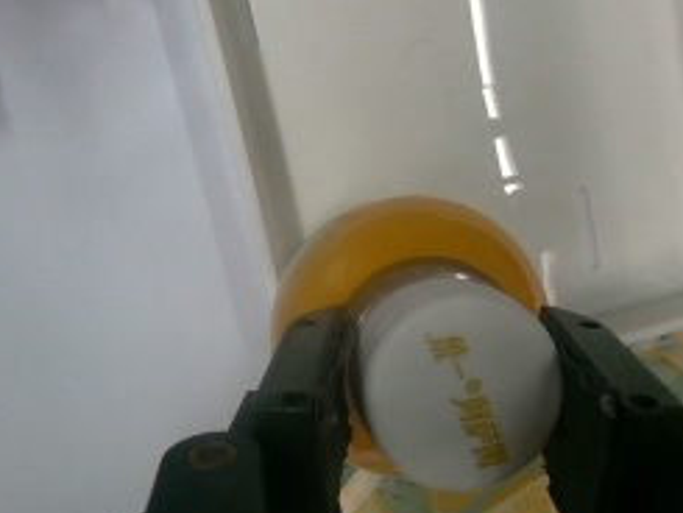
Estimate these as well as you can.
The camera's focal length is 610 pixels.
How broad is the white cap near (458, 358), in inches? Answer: 1.2
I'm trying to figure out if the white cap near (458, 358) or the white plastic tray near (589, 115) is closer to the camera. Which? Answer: white cap
